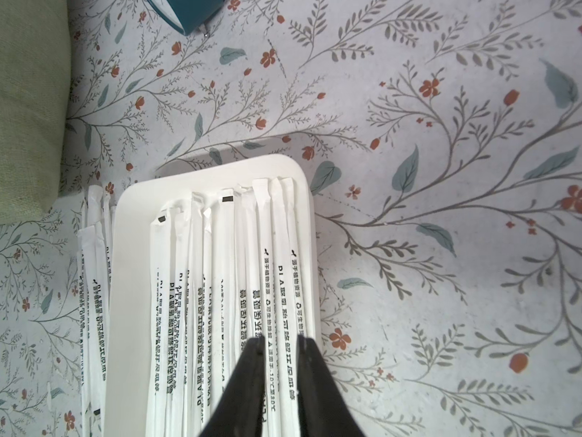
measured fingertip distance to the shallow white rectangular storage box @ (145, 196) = 0.200 meters
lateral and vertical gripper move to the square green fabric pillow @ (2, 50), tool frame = 0.284 meters to the left, 0.116 meters up
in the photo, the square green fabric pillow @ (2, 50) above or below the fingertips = above
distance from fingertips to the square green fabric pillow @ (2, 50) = 0.381 meters
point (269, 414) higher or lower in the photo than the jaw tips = lower
